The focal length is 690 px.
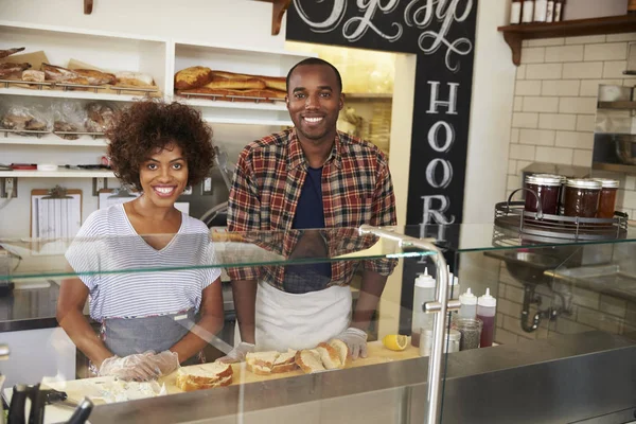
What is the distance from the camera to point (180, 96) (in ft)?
11.6

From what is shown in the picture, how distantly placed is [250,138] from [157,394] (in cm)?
310

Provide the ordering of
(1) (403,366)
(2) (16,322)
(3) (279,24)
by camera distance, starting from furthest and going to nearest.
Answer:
(3) (279,24)
(1) (403,366)
(2) (16,322)

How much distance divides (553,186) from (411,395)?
63cm

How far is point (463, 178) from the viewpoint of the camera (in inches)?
194

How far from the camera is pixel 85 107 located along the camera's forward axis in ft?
11.4

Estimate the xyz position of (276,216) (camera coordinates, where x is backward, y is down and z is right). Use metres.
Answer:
(-2.14, 0.01, -0.13)

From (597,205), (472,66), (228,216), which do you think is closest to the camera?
(597,205)

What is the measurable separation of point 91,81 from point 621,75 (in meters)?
3.12

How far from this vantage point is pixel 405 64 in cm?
463

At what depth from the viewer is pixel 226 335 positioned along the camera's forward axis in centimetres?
118

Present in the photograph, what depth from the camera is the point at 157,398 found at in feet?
3.67

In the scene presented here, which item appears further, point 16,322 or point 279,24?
point 279,24

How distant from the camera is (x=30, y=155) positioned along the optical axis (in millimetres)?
3467

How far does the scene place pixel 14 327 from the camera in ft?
3.44

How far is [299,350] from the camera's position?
125 centimetres

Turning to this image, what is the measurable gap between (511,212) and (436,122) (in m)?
3.00

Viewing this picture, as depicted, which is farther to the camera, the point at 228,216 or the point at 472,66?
the point at 472,66

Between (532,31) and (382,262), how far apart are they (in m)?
3.86

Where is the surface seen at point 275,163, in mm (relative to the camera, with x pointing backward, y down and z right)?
(-2174, -151, -134)

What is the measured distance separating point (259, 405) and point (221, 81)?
2.71 metres

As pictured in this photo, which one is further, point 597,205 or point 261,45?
point 261,45

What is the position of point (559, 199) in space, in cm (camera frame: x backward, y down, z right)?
(-165, -3, 57)
